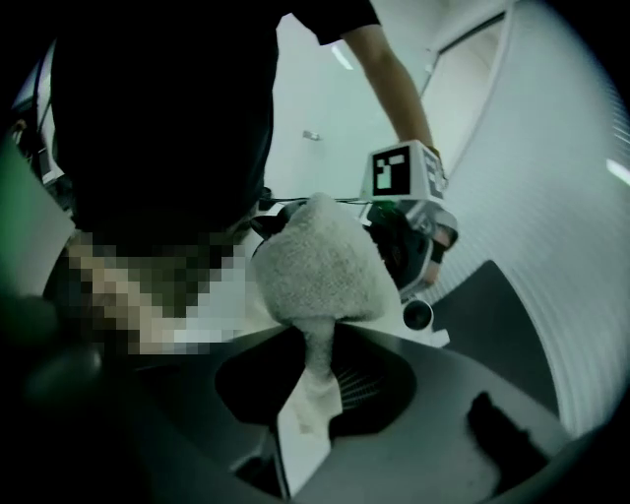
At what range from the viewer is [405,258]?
15.2cm

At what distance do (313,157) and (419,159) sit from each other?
5.332ft

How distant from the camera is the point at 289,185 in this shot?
5.557 ft

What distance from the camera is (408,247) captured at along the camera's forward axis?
0.488 ft

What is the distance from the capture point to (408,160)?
11.4 centimetres

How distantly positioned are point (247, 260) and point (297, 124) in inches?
64.21

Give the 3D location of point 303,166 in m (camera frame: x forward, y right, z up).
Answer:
(1.520, -0.147, 0.948)

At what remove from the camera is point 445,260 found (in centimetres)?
40.3

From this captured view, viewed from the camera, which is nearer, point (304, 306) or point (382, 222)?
point (304, 306)

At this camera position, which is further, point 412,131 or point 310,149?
point 310,149

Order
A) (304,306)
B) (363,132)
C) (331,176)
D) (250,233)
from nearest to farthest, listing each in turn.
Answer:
(304,306)
(250,233)
(363,132)
(331,176)

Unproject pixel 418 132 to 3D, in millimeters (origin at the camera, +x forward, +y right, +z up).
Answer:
(169, 161, 189)

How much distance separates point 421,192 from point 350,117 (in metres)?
1.59

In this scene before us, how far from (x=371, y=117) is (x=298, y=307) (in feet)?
5.53

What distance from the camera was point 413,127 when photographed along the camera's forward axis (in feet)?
0.56

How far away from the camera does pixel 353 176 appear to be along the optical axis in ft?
4.70

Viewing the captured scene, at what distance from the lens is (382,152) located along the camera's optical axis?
0.453 ft
